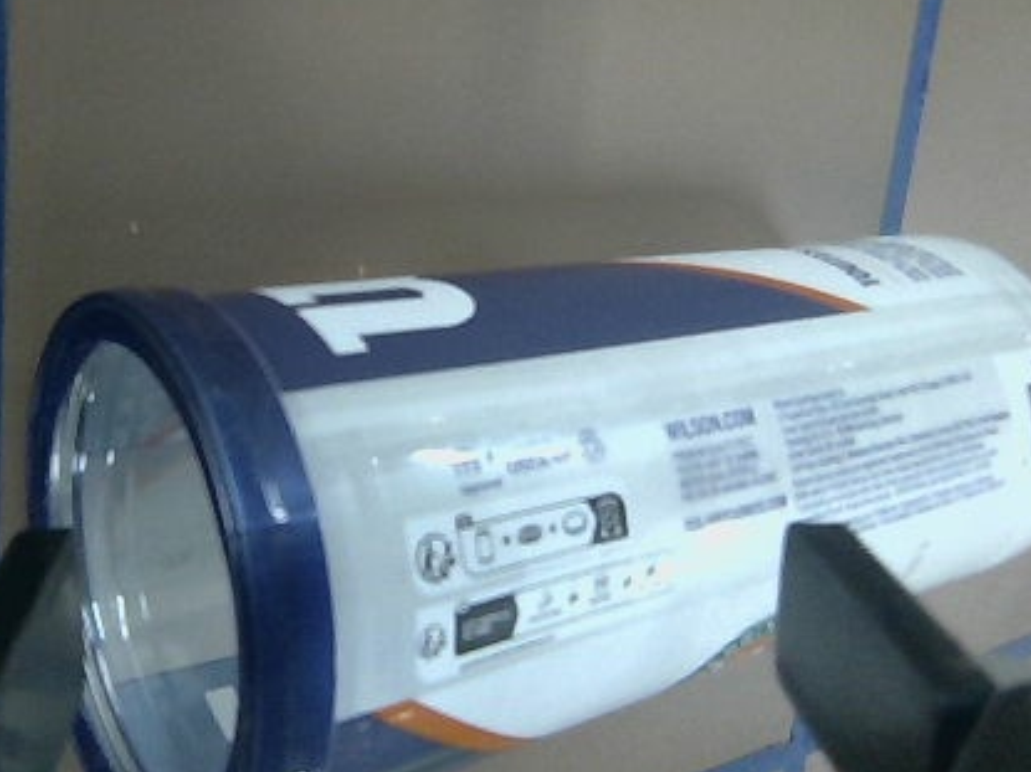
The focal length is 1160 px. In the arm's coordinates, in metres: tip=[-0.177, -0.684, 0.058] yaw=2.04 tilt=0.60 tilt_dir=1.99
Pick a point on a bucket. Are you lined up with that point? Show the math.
Bucket: pixel (597, 502)
Where the gripper would land if lowered vertically: (426, 555)
Offset right in the image ≈ 0.016 m
Offset up in the image ≈ 0.010 m
Image right, in the arm's axes = (cos(yaw), sin(yaw)) = (cos(2.04), sin(2.04)) = (-0.452, 0.892)
Image up, in the arm's axes = (-sin(yaw), cos(yaw)) = (-0.892, -0.452)
Move = offset right · image right + offset up · image up = 0.016 · (-0.452, 0.892) + 0.010 · (-0.892, -0.452) = (-0.016, 0.010) m
New position = tip + move = (-0.177, -0.684) + (-0.016, 0.010) = (-0.193, -0.674) m
Length of the move = √((-0.016)² + 0.010²) = 0.019 m
Lined up (within 0.02 m)? 0.019 < 0.02, so yes
